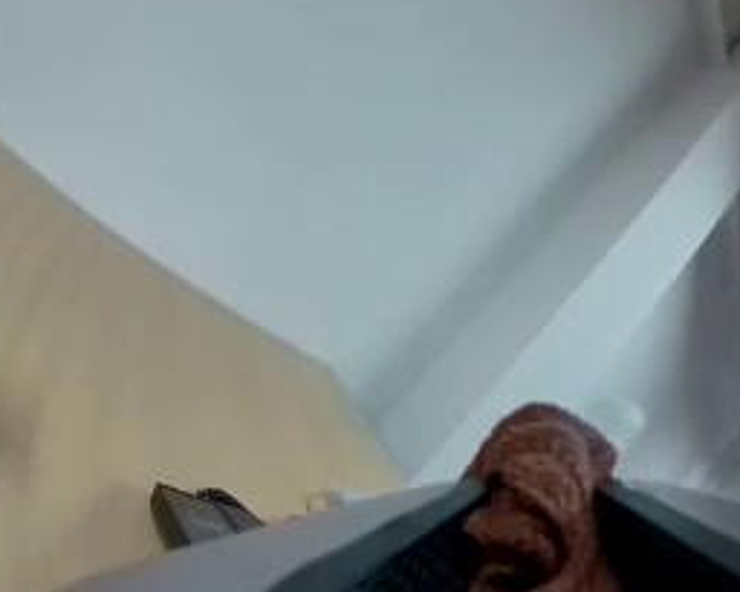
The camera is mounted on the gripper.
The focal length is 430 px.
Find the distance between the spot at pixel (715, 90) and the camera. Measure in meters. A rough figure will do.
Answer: About 1.16 meters from the camera.
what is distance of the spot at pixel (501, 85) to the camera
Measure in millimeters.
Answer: 1053 millimeters or so.
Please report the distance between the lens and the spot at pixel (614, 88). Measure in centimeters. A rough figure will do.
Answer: Close to 117 centimeters.
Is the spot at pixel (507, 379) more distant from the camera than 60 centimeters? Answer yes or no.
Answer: yes
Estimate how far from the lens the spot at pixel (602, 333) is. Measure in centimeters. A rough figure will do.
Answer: Depth: 135 centimeters.
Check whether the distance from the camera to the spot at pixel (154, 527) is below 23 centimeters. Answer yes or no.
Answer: no
